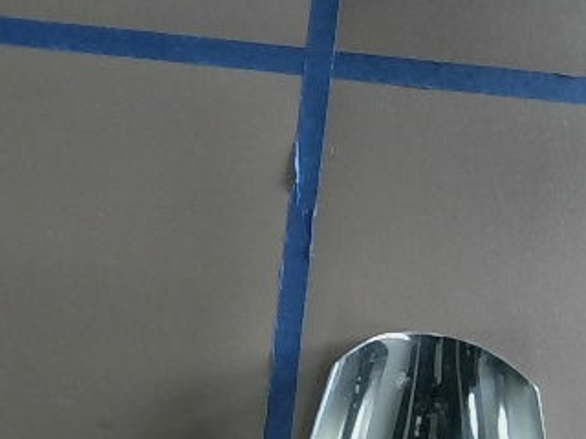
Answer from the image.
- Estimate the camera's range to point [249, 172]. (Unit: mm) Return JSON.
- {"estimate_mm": 309}
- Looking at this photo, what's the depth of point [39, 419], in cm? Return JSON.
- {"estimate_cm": 30}
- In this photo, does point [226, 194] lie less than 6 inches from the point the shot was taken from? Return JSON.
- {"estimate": false}
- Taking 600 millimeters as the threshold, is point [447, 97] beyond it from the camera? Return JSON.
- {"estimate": false}
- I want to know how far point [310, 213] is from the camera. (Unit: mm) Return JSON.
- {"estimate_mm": 307}
